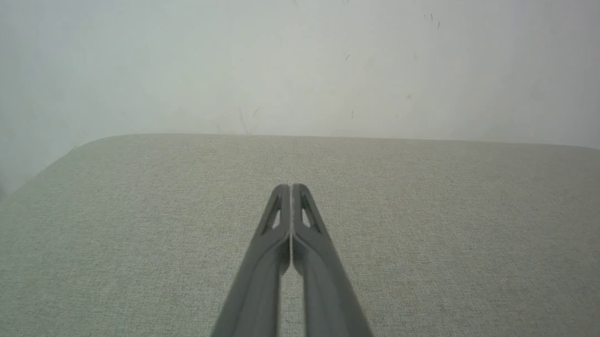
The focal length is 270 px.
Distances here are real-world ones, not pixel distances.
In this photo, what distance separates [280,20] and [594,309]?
577 millimetres

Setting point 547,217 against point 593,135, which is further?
point 593,135

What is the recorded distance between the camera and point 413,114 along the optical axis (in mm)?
643

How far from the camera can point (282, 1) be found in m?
0.496

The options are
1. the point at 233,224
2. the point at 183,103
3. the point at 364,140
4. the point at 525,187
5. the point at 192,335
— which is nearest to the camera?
the point at 192,335

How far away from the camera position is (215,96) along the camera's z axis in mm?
610

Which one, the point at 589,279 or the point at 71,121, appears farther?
the point at 71,121

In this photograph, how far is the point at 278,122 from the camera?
65.1 centimetres

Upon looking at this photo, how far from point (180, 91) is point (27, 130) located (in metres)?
0.424

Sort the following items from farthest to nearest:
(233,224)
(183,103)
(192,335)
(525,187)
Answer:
1. (183,103)
2. (525,187)
3. (233,224)
4. (192,335)

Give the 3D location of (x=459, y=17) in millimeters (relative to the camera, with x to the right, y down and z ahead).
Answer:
(313, -297, 517)

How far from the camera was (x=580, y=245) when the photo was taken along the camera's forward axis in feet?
0.893

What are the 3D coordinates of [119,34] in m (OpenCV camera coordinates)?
(-0.361, -0.269, 0.528)

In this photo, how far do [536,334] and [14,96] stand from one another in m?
0.976

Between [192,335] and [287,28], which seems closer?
[192,335]

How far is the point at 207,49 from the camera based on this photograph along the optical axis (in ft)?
1.797

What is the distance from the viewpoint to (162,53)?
0.551 metres

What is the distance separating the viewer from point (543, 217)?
306 millimetres

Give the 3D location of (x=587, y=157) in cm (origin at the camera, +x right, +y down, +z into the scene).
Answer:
(45.8, -1.6, 42.0)

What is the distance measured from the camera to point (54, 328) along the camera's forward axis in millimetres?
213

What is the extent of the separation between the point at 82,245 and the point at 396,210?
1.075 feet

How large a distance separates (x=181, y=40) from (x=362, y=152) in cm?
42.1

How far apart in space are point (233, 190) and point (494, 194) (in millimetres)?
326
